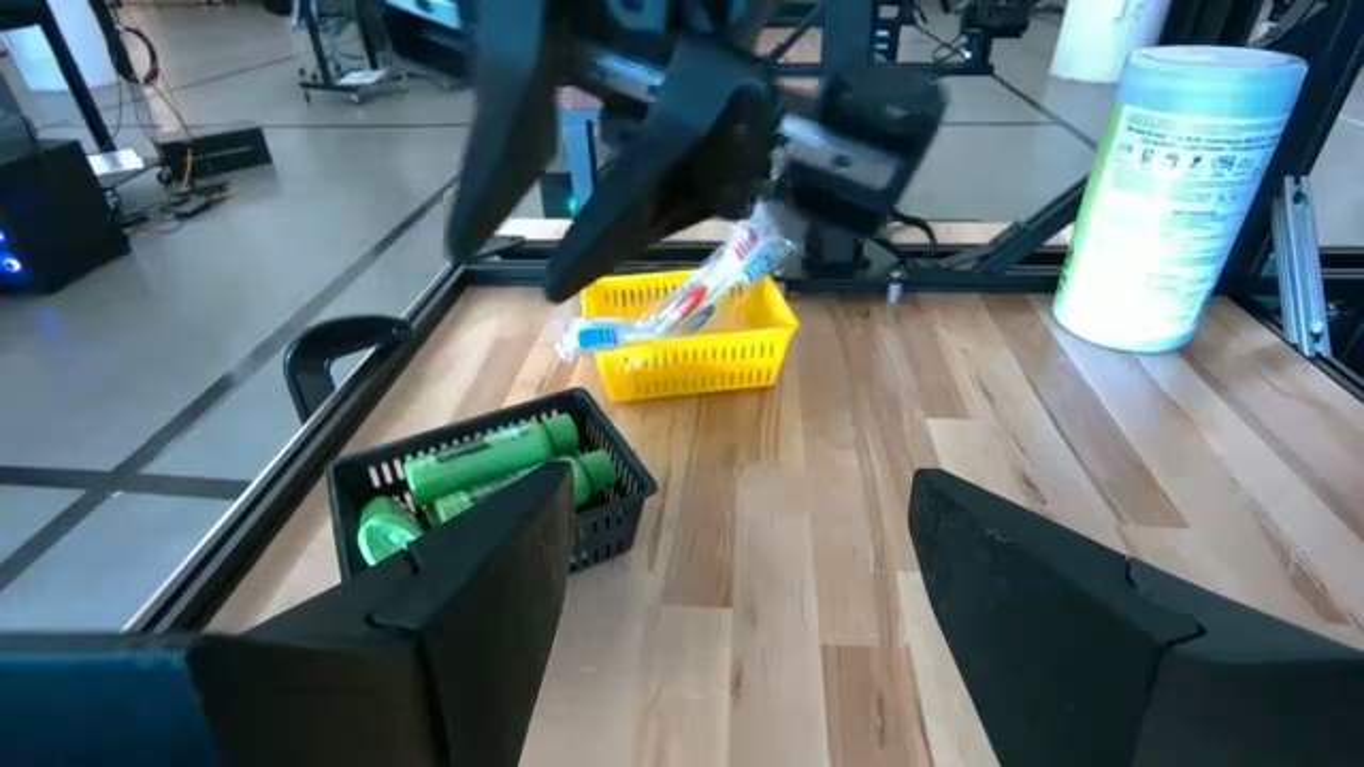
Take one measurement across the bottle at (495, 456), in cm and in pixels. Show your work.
Real span ≈ 9.6 cm
Edges: (410, 485), (576, 430)
Span in the image = √((576 - 410)² + (485 - 430)²) = 175 px
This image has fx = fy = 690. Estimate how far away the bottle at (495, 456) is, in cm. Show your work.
Depth = focal length · real span / span in the image = 690 · 9.6 / 175 = 37.9 cm
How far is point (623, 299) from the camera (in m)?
0.57
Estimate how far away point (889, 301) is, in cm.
64.4
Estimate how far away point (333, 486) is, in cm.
36.6
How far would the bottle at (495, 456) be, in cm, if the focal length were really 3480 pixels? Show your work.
Depth = focal length · real span / span in the image = 3480 · 9.6 / 175 = 190.9 cm
